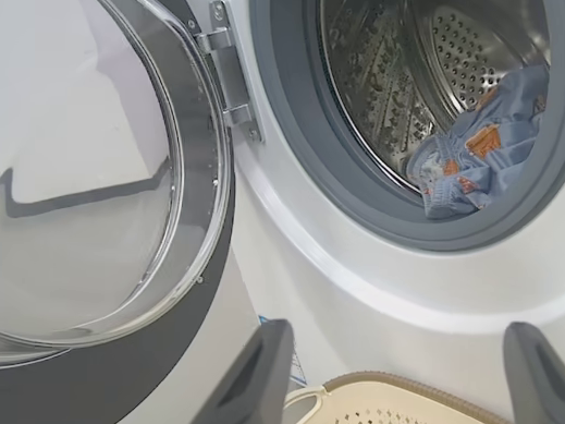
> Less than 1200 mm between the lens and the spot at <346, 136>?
Yes.
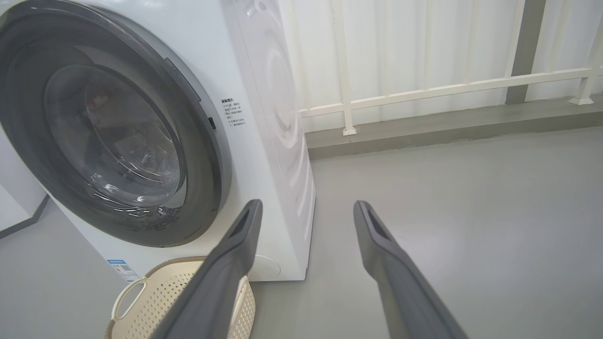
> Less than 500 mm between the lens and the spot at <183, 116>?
Yes.
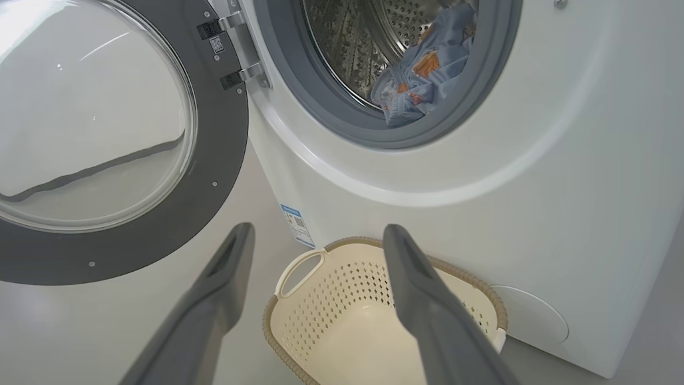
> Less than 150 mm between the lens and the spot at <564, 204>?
No.
